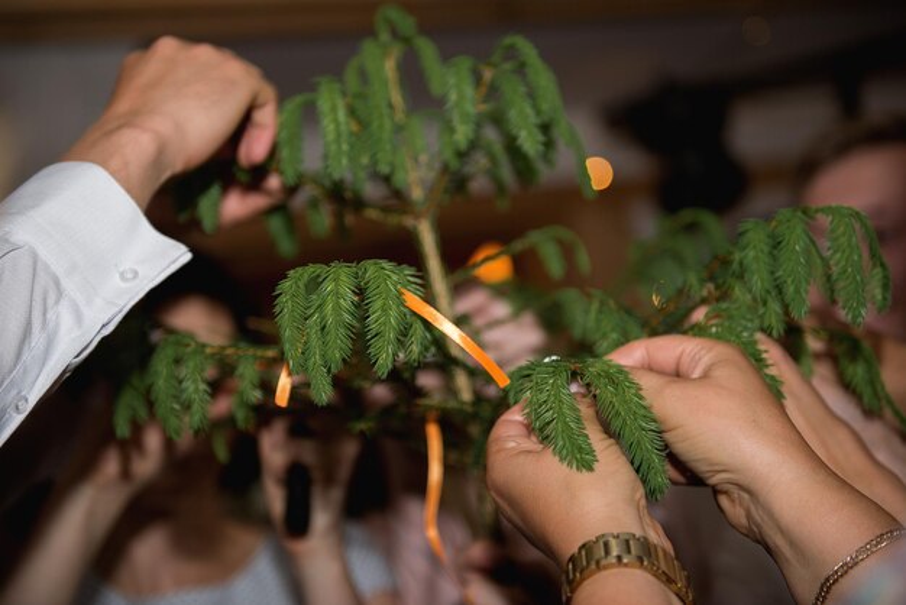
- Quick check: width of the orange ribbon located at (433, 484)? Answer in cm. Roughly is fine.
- 1 cm
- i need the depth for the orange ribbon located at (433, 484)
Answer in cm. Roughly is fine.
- 68 cm
